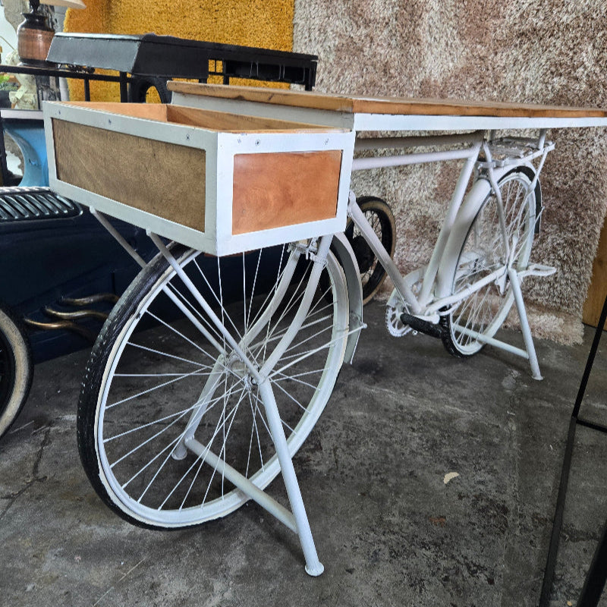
How far into the scene is the white metal stand leg seen at 290,480, counting from the camera? Measure in m.
Answer:
Around 1.5 meters.
What's nearer the camera in this picture, the surface at 109,492 or the wooden crate seen at 201,173?
Answer:
I'd say the wooden crate seen at 201,173.
Which has the larger depth value, the surface at 121,161 or the surface at 341,511?
Answer:
I'd go with the surface at 341,511.
Tell me the distance from the camera to the surface at 386,498. Measure in m.
Answer:
About 1.7 meters.
What is the true 3D distance from the white metal stand leg seen at 290,480 to the wooden crate seen at 201,173? Measure in m.
Answer:
About 0.6 meters.
Let me check the distance from the surface at 386,498 to the surface at 341,511. Measure in m.
Answer:
The distance is about 0.1 meters.
